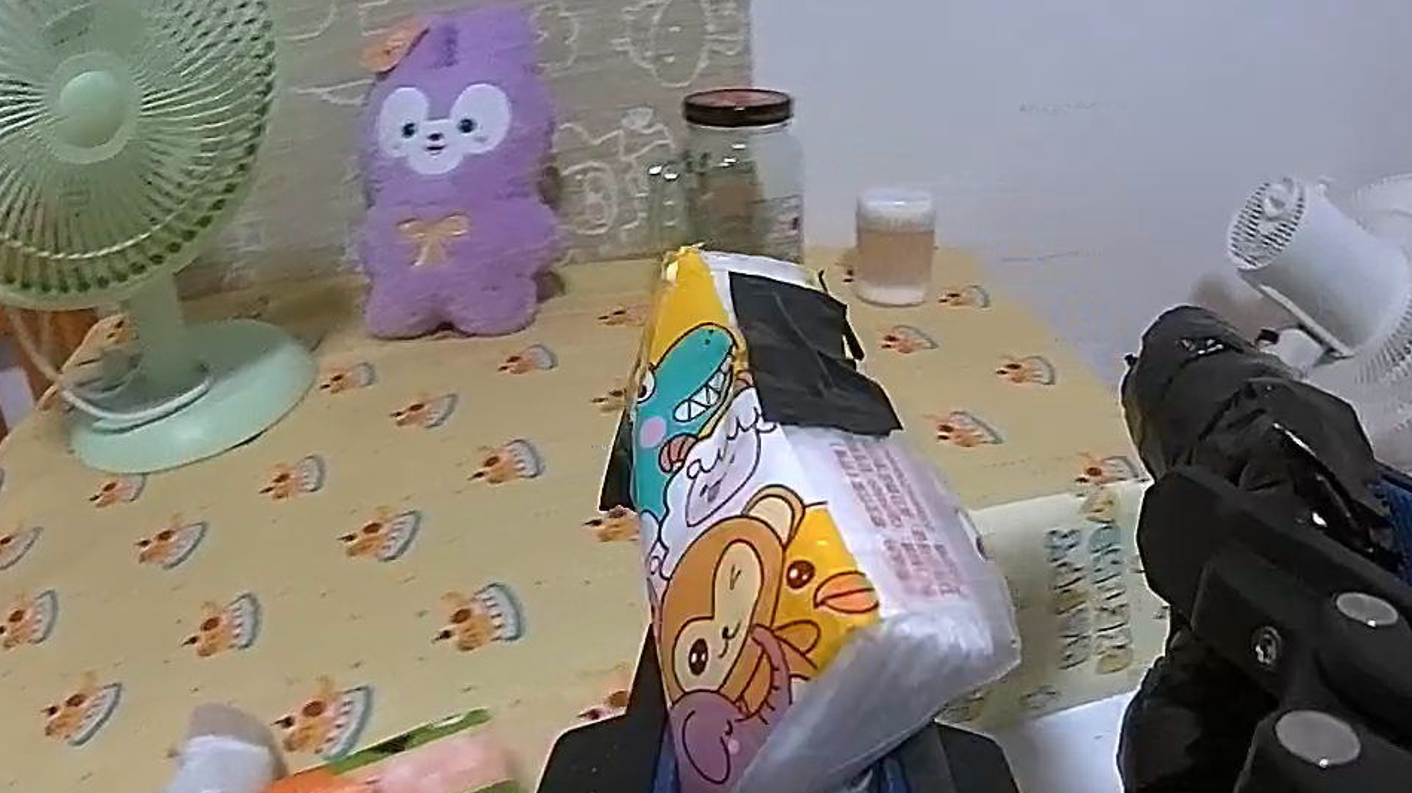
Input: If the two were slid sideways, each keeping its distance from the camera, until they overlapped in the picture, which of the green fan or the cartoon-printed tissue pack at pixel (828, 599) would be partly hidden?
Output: the green fan
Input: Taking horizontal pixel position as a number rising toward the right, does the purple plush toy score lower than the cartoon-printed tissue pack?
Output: yes
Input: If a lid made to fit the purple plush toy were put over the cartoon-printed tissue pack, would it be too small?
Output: no
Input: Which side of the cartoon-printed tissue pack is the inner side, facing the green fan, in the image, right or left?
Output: left
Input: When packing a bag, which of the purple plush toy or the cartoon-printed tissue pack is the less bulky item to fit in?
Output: the cartoon-printed tissue pack
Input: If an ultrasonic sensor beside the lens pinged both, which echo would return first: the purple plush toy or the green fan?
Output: the green fan
